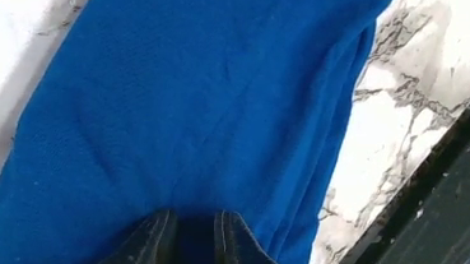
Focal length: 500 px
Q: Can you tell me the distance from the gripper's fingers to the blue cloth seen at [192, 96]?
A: 3.8 cm from the fingertips.
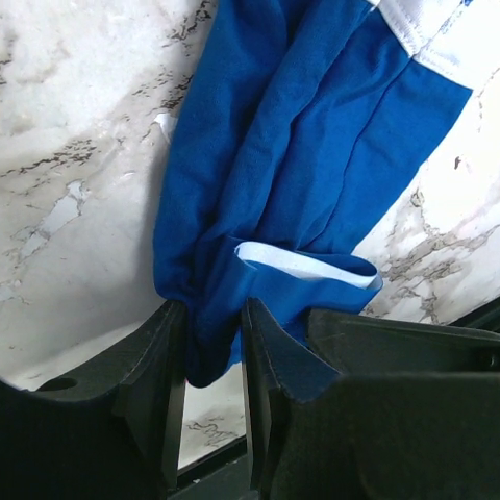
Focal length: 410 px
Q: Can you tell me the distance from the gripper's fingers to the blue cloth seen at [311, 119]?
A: 7.3 cm from the fingertips.
